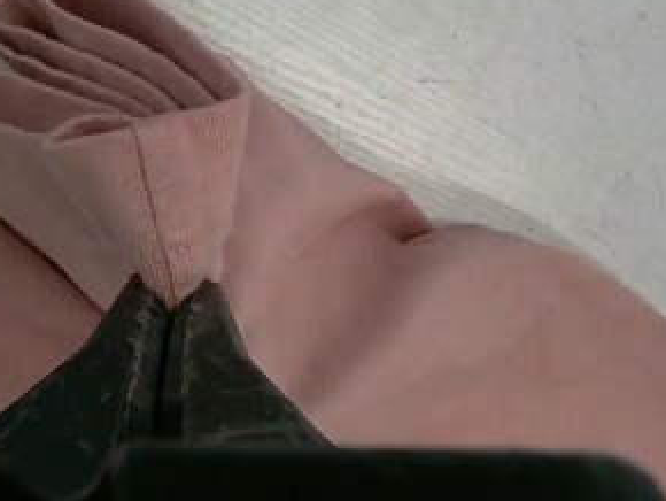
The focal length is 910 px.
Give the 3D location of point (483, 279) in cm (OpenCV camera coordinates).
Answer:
(4.7, 0.9, 29.5)

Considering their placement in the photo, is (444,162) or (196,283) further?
(444,162)

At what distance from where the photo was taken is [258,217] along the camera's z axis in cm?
25.2

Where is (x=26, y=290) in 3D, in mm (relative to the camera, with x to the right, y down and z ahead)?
(-88, 12, 253)

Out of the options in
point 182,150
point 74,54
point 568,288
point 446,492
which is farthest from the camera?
point 568,288

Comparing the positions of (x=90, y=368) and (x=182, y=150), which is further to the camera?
(x=182, y=150)

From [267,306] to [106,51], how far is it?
8.8 centimetres

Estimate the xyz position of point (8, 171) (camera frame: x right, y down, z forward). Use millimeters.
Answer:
(-80, -19, 213)

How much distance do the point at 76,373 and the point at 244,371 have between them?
0.02 meters

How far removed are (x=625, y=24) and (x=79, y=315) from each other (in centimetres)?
20.2

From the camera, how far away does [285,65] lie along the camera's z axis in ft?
0.92

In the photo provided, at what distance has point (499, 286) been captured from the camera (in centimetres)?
29.8

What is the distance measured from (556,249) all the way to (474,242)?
0.03 meters

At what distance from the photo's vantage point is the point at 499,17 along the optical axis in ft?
0.97

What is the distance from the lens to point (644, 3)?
1.017 feet

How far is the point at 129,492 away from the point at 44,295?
226 mm

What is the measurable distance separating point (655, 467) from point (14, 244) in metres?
0.23

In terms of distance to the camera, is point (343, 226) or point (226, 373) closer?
point (226, 373)

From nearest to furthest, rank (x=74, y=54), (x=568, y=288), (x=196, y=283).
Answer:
(x=196, y=283)
(x=74, y=54)
(x=568, y=288)

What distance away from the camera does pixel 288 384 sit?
0.28m

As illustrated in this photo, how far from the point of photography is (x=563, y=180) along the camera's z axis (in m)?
0.32

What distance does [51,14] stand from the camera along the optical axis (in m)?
0.22

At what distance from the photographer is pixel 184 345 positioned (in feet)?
0.36
